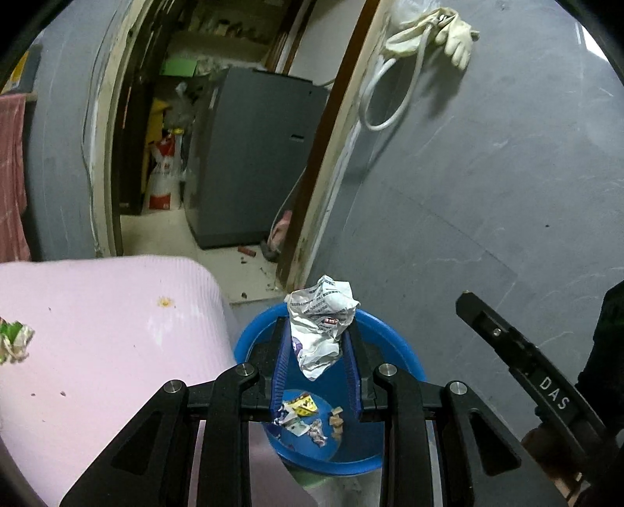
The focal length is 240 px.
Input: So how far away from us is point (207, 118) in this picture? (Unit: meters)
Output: 0.820 m
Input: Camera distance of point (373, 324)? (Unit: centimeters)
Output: 37.9 cm
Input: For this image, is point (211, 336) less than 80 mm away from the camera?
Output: Nope
